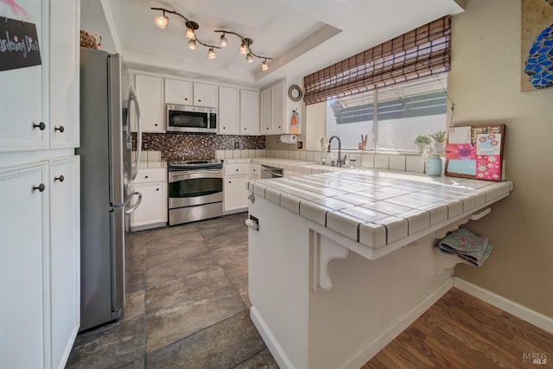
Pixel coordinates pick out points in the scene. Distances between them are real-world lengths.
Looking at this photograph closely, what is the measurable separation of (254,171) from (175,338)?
280 cm

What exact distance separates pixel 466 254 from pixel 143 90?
3.94 meters

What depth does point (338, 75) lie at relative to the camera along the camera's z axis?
9.52ft

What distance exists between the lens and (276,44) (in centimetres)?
282

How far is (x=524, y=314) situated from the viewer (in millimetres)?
1521

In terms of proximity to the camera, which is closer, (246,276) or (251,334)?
(251,334)

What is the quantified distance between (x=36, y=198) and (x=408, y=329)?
1963 mm

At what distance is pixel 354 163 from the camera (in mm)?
2695

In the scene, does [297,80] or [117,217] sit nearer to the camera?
[117,217]

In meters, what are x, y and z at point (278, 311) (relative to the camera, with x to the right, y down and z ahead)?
(0.01, 0.65, 1.20)

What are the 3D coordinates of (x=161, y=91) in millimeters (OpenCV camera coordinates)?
(-1656, -1339, 3361)

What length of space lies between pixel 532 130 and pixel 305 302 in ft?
5.67

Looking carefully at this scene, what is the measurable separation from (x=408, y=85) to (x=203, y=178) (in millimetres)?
2794

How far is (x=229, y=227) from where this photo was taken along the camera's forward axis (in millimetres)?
3270

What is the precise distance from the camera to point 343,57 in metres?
2.73

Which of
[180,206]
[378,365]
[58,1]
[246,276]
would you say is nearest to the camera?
[58,1]

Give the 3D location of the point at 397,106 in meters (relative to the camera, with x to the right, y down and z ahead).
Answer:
(1.27, -0.82, 2.48)

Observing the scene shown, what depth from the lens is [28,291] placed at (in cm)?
79

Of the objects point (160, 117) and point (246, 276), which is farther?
point (160, 117)

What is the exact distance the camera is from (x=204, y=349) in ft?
4.19

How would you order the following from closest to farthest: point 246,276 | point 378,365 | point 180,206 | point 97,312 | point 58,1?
1. point 58,1
2. point 378,365
3. point 97,312
4. point 246,276
5. point 180,206

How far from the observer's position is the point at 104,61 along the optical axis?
4.46 feet

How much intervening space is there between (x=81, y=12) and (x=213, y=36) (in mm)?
1202
